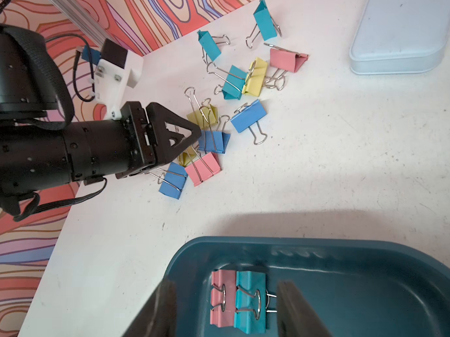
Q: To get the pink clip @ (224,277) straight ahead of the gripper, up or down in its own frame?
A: In the gripper's own frame, pointing straight at the pink clip @ (224,277) requires the gripper to move down.
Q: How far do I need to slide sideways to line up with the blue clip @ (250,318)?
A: 0.8 inches right or so.
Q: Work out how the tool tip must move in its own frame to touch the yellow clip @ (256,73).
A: To get to the yellow clip @ (256,73): 1.6 inches right, 2.3 inches up and 12.5 inches forward.
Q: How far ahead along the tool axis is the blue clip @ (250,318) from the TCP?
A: Something like 2.7 inches.
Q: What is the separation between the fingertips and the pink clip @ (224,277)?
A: The gap is 6.3 inches.
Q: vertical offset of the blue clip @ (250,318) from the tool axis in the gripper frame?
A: Estimate: 5.1 inches down.
